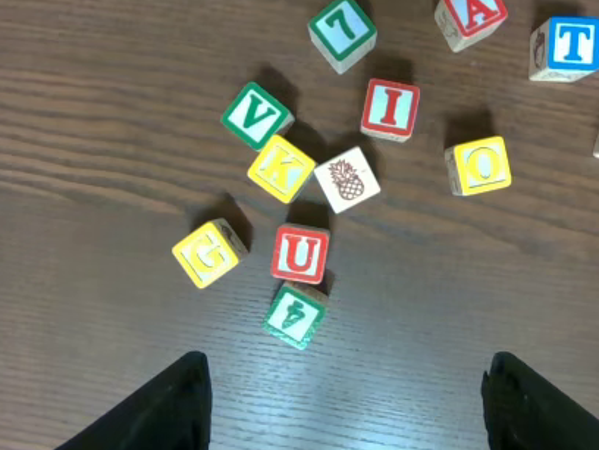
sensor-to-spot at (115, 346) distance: 13.1 inches
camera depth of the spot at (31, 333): 13.3 inches
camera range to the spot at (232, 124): 11.1 inches
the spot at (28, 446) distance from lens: 13.6 inches
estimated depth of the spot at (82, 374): 13.2 inches
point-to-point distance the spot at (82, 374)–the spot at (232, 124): 7.8 inches
